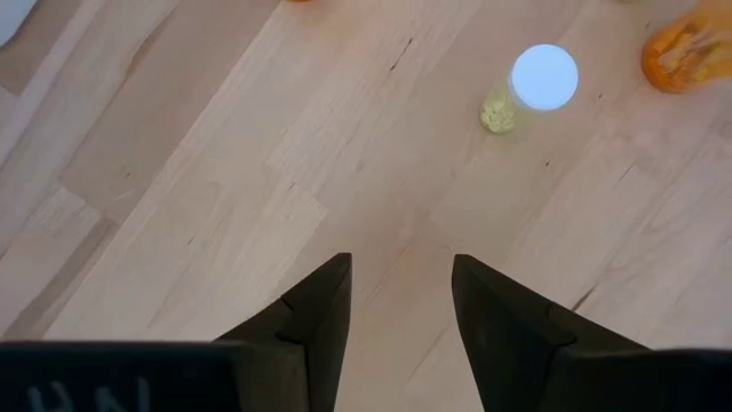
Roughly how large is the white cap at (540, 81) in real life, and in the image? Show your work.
Physical size ≈ 2.6 cm
Edge pixels: (521, 101), (568, 53)
Apparent size = √((568 - 521)² + (101 - 53)²) = 67 px
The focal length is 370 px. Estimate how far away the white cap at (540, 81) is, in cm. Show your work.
Depth = focal length × physical size / apparent size = 370 × 2.6 / 67 = 14.4 cm
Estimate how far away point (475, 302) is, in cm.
8.6
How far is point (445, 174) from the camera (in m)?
0.21
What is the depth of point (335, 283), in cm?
8.3
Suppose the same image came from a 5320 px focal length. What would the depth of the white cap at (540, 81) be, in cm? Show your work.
Depth = focal length × physical size / apparent size = 5320 × 2.6 / 67 = 206.4 cm
